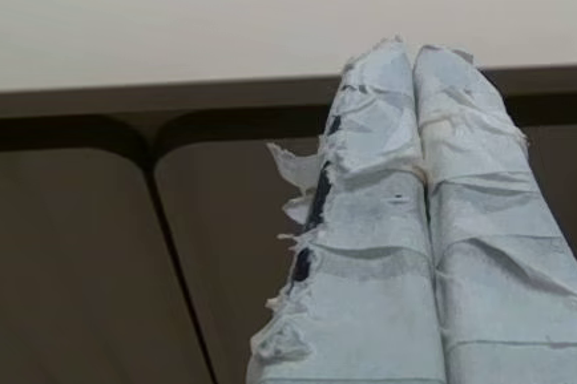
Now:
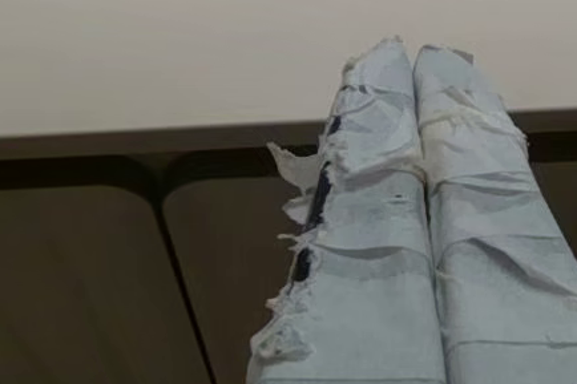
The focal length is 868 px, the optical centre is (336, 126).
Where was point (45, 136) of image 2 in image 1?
[29, 93]
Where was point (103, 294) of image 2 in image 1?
[93, 268]
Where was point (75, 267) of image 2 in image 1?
[63, 239]
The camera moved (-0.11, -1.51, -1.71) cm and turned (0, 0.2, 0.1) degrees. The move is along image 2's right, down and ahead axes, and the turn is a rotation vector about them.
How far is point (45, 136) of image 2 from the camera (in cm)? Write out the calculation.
Same point in image 1: (29, 93)
Lens distortion: small
Corrected for the turn = (29, 93) rotated by (0, -0.2, -0.1) degrees = (26, 93)
Disparity in y = 93 - 136 = -43 px
Pixels from centre = 93 - 126 = -33 px
Depth = (focal length * move down - pixels from centre * move ahead) / disparity = (868 * (-1.51) - (-33) * (-1.71)) / (-43) = (-1310.68 - 56.43) / (-43) = -1367.11 / (-43) = 31.8 cm
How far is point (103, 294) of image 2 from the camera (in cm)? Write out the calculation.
Same point in image 1: (93, 268)
Lens distortion: small
Corrected for the turn = (93, 268) rotated by (0, -0.2, -0.1) degrees = (90, 269)
Disparity in y = 269 - 294 = -25 px
Pixels from centre = 269 - 126 = 143 px
Depth = (focal length * move down - pixels from centre * move ahead) / disparity = (868 * (-1.51) - 143 * (-1.71)) / (-25) = (-1310.68 - (-244.53)) / (-25) = -1066.15 / (-25) = 42.6 cm
